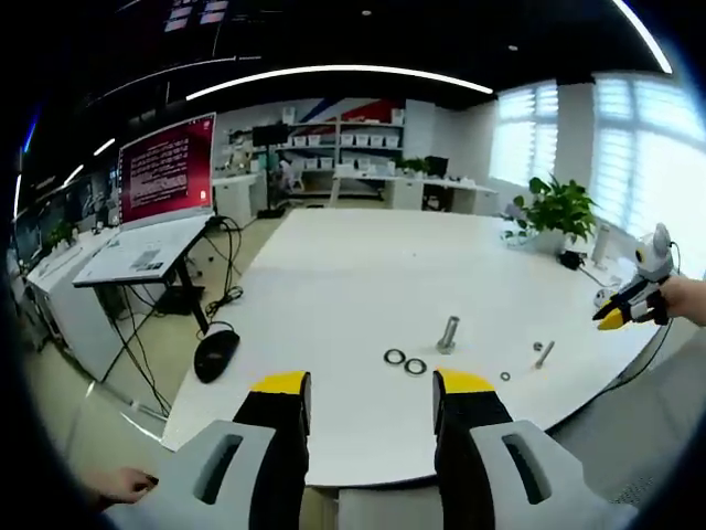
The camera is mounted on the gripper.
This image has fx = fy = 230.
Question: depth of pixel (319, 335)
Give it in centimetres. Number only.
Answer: 40.1

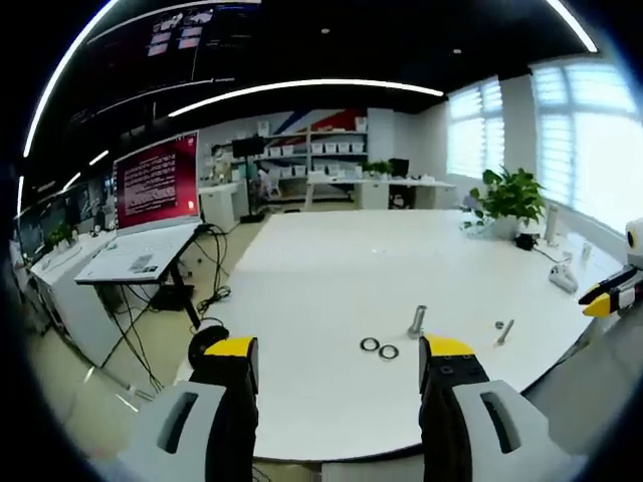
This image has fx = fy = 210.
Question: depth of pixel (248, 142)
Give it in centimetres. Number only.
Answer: 340.1

